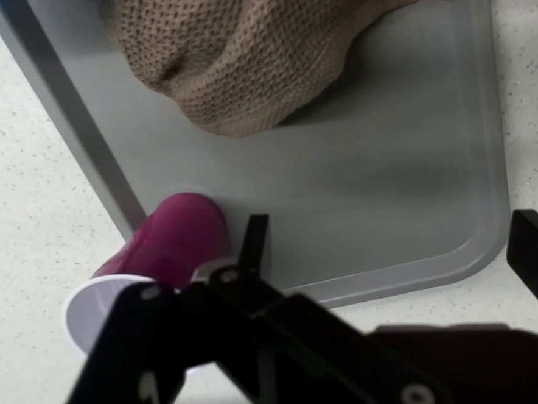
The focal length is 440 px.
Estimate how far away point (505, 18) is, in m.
0.29
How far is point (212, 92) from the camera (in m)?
0.24
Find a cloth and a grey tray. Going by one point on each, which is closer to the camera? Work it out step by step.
Cloth: at (233, 34), depth ≈ 21.9 cm
Grey tray: at (373, 177), depth ≈ 35.2 cm
Comparison: 21.9 < 35.2
Closer to the camera: cloth
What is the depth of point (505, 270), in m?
0.40
